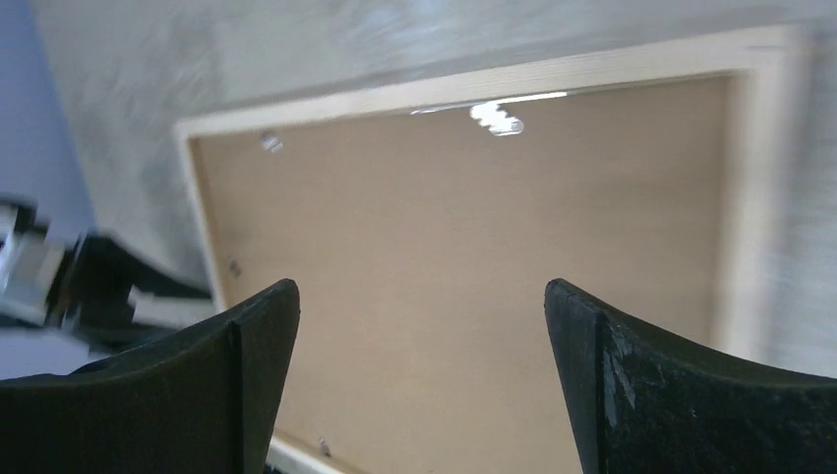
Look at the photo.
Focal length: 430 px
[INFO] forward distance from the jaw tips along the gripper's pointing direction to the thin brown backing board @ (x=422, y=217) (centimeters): 10.7
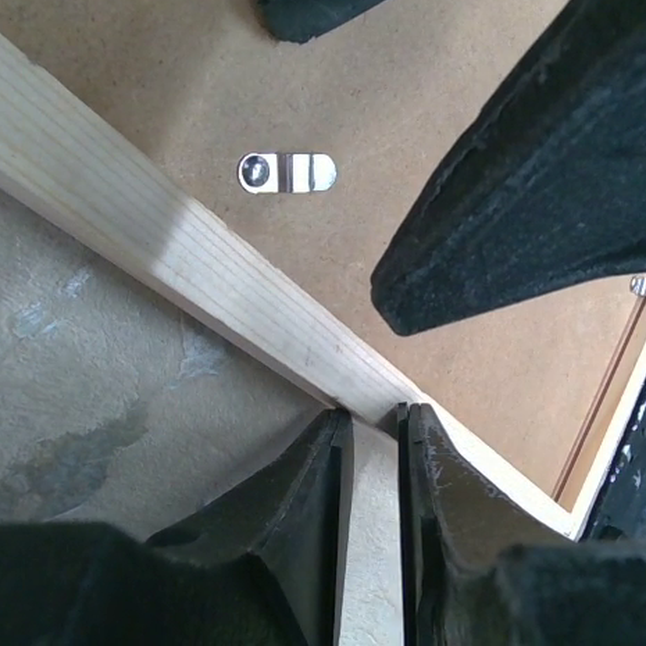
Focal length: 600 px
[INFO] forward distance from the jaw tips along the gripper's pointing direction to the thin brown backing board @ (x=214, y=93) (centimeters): 2.0
